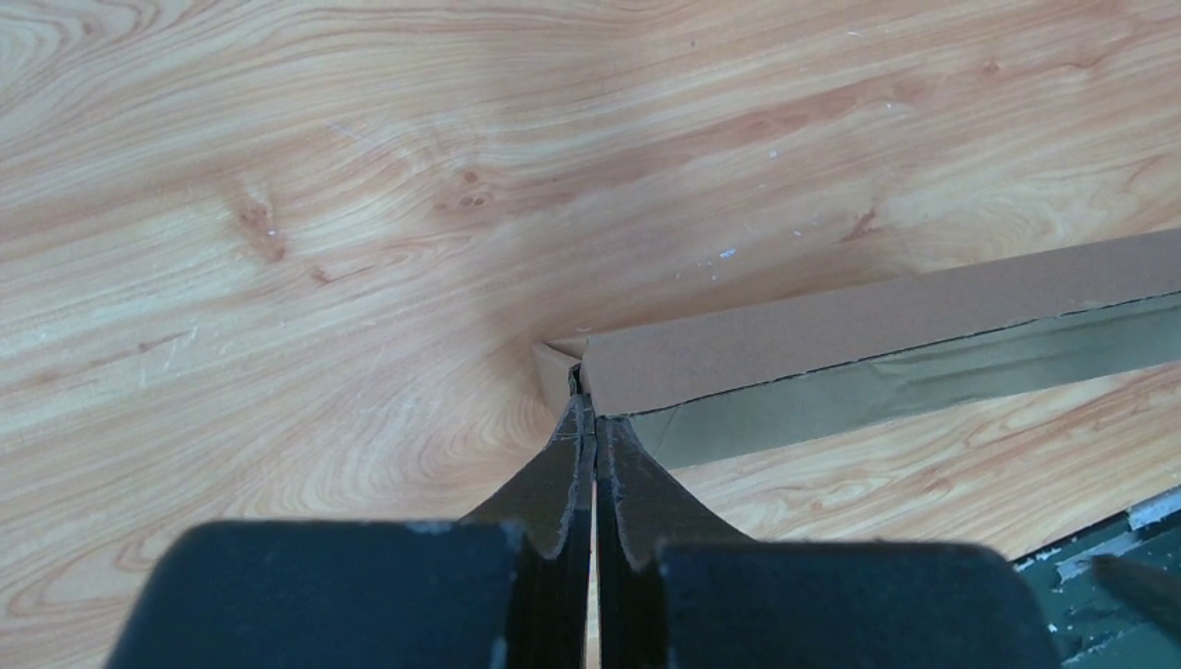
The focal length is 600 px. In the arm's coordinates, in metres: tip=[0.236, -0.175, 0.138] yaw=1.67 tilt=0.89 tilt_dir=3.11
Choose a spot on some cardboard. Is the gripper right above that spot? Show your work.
Cardboard: pixel (736, 382)
Spot straight below the gripper: (551, 374)
Error right in the picture ≈ 0.031 m
Error up in the picture ≈ 0.008 m
Picture right, in the arm's axes = (cos(yaw), sin(yaw)) = (cos(1.67), sin(1.67)) = (-0.099, 0.995)
Picture up, in the arm's axes = (-sin(yaw), cos(yaw)) = (-0.995, -0.099)
Move = error right × picture right + error up × picture up = 0.031 × (-0.099, 0.995) + 0.008 × (-0.995, -0.099) = (-0.011, 0.030) m
New position = tip + move = (0.236, -0.175) + (-0.011, 0.030) = (0.225, -0.145) m
Length of the move = √((-0.011)² + 0.030²) = 0.032 m
Lined up (within 0.02 m)? 0.032 ≥ 0.02, so no
